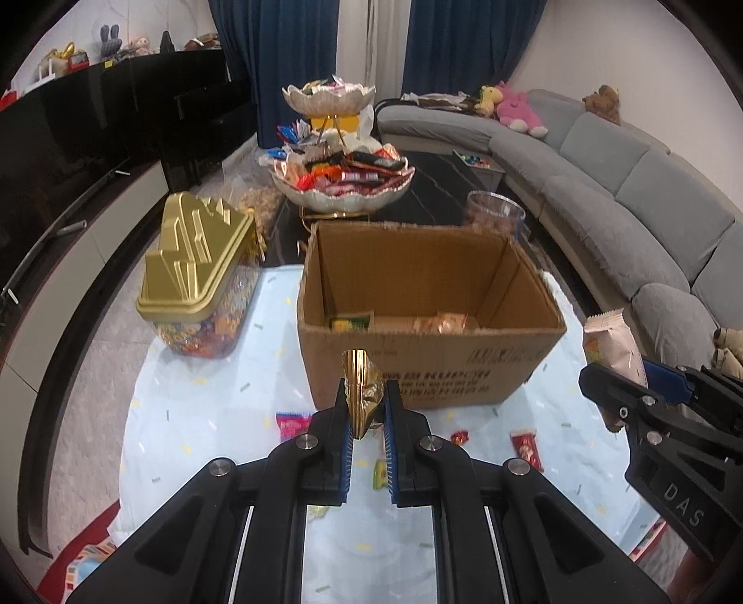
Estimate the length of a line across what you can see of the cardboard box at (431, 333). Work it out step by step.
Actual size: about 20.0 cm
Edge pixels: (431, 226), (431, 407)
Size in pixels = 407 - 226 = 181 px
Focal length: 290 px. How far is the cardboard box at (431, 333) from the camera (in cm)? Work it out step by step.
Depth = focal length * actual size / size in pixels = 290 * 20.0 / 181 = 32.0 cm
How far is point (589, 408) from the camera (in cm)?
31.1
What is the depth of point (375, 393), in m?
0.088
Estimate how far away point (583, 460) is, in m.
0.262
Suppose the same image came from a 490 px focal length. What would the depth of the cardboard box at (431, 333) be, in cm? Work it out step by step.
Depth = focal length * actual size / size in pixels = 490 * 20.0 / 181 = 54.1 cm
